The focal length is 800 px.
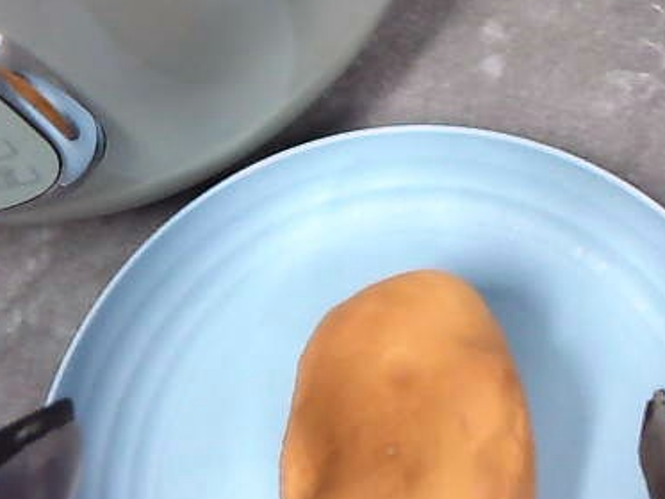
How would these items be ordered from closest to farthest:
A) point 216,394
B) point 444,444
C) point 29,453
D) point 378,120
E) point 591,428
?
point 29,453 < point 444,444 < point 591,428 < point 216,394 < point 378,120

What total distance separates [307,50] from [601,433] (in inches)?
5.34

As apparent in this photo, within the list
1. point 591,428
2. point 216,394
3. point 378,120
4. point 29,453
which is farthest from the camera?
point 378,120

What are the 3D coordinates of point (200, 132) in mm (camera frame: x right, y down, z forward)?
(-37, -33, 229)

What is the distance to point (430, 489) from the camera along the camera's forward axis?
0.168 metres

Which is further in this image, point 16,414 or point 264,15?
point 16,414

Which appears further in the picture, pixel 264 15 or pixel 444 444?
pixel 264 15

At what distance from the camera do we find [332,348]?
190mm

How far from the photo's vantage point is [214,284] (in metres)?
0.253

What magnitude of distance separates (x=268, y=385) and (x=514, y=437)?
88 millimetres

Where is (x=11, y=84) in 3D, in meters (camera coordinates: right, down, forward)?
(-0.072, -0.037, 0.187)

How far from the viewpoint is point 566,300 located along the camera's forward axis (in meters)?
0.233

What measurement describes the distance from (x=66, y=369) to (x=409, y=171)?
117 mm

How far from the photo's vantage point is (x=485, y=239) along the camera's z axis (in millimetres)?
244

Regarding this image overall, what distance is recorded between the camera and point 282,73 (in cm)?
23.0

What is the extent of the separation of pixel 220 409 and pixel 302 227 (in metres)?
0.061

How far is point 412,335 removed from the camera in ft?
0.602

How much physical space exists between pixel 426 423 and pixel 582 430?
0.225 ft

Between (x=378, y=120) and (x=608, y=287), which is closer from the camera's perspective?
(x=608, y=287)

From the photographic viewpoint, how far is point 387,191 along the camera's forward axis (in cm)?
25.1

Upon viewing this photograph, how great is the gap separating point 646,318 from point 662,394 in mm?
22

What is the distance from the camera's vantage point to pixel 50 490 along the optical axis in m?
0.119

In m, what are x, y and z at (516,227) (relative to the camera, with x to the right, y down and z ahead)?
(0.056, -0.007, 0.242)
